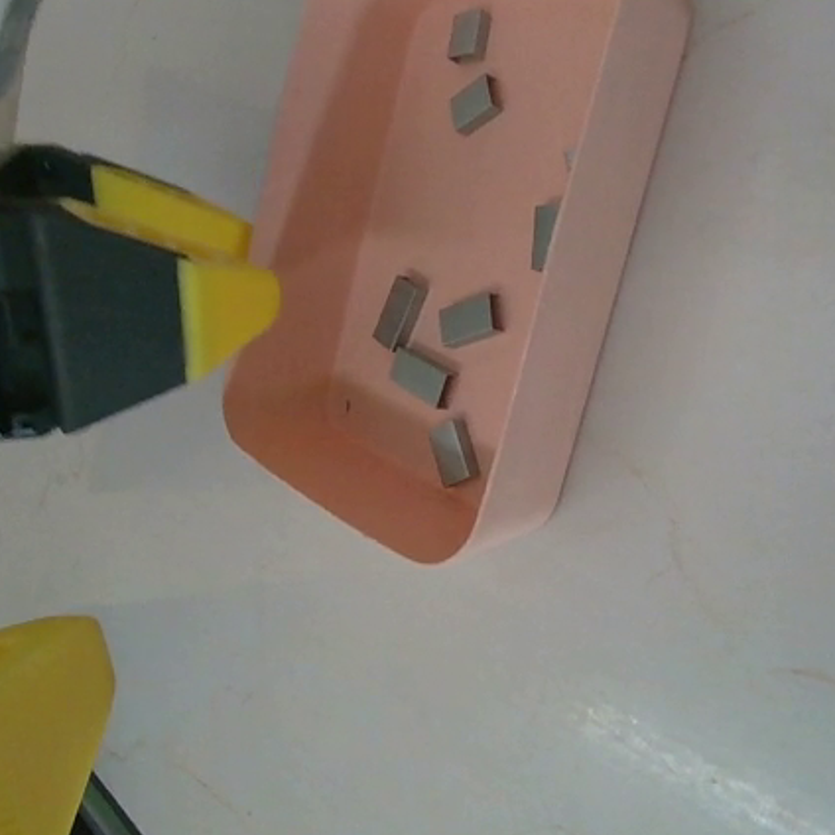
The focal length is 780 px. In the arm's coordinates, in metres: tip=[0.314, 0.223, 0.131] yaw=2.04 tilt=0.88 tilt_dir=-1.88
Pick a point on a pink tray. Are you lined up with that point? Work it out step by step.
Pink tray: at (379, 193)
Going straight down, the gripper lands at: (812, 563)
Error right in the image ≈ -0.152 m
Error up in the image ≈ 0.124 m
Image right, in the arm's axes = (cos(yaw), sin(yaw)) = (cos(2.04), sin(2.04)) = (-0.452, 0.892)
Image up, in the arm's axes = (-sin(yaw), cos(yaw)) = (-0.892, -0.452)
Move = error right · image right + error up · image up = -0.152 · (-0.452, 0.892) + 0.124 · (-0.892, -0.452) = (-0.042, -0.192) m
New position = tip + move = (0.314, 0.223) + (-0.042, -0.192) = (0.272, 0.031) m
Distance to move = √((-0.042)² + (-0.192)²) = 0.197 m
Lined up (within 0.02 m)? 0.197 ≥ 0.02, so no
